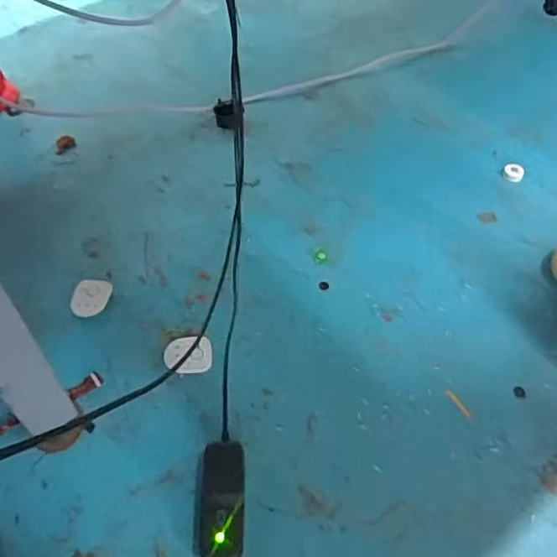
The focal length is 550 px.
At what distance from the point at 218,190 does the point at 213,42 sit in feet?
1.546

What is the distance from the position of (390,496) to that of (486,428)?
0.474ft

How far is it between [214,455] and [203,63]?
83.2 cm

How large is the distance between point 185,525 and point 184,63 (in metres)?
0.891

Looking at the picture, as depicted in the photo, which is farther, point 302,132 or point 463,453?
point 302,132

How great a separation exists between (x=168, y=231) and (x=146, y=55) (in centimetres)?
52.1

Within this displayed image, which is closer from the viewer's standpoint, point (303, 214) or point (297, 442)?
point (297, 442)

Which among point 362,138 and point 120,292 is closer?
point 120,292

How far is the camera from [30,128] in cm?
99.7

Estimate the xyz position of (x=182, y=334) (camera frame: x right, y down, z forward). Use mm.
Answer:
(-126, 73, 715)

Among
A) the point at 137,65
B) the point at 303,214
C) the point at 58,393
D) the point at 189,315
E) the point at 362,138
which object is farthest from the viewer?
the point at 137,65

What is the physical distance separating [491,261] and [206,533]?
1.712 feet

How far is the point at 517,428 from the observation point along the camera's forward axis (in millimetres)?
637

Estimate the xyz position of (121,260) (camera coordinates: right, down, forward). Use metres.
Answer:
(-0.229, -0.026, 0.793)

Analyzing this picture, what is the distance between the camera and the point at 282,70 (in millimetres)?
1074

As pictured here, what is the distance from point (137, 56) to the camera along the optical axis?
113.6 centimetres

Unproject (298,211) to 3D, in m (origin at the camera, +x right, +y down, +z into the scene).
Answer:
(0.031, -0.103, 0.845)

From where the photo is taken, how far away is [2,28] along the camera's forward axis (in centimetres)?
127.6

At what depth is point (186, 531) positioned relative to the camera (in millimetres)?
579

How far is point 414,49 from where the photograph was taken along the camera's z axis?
1109mm

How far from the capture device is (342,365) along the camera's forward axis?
686 millimetres

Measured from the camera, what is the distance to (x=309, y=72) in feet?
3.504

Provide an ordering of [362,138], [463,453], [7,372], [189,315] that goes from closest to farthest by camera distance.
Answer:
[7,372] < [463,453] < [189,315] < [362,138]
